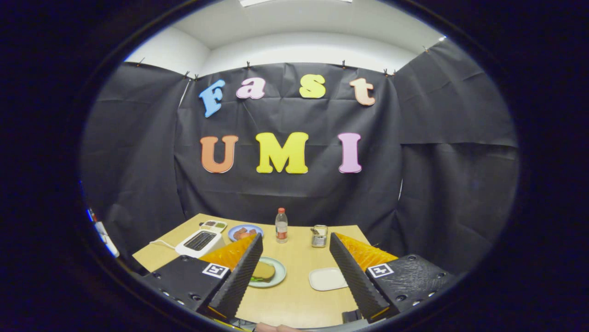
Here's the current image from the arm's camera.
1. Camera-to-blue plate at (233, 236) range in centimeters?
67.7 centimeters
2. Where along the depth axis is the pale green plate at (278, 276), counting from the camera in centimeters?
41.3 centimeters
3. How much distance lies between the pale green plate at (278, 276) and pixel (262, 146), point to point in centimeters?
87.2 centimeters
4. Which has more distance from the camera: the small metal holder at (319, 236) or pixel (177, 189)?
pixel (177, 189)
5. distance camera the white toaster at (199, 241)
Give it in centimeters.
37.9 centimeters
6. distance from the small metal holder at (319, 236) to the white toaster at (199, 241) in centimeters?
55.0 centimeters
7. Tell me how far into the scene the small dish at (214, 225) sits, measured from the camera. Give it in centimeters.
73.3 centimeters
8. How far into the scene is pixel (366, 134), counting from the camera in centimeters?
93.2 centimeters
